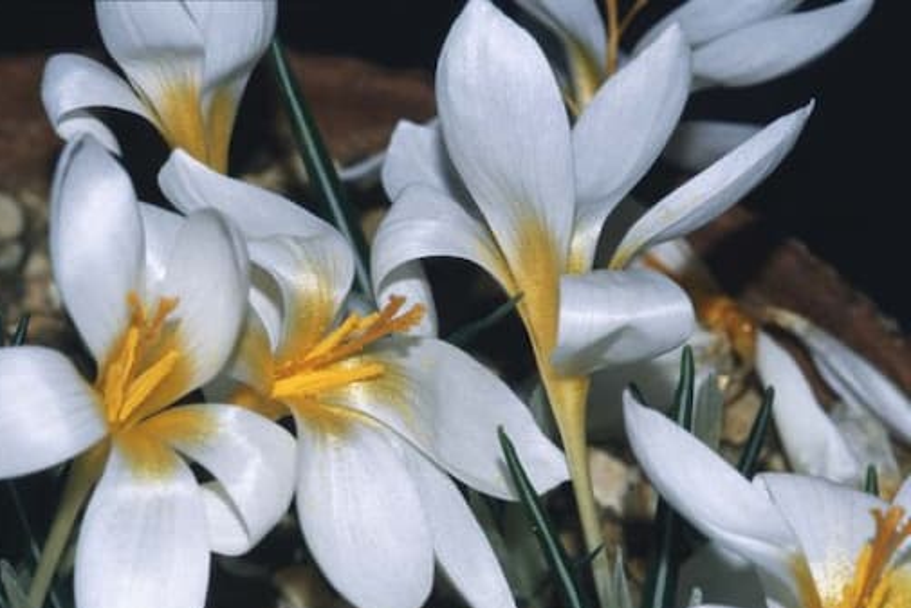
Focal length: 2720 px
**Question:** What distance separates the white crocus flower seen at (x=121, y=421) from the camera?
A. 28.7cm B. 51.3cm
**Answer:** A.

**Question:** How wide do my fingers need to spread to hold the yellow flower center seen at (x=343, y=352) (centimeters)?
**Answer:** 0.6cm

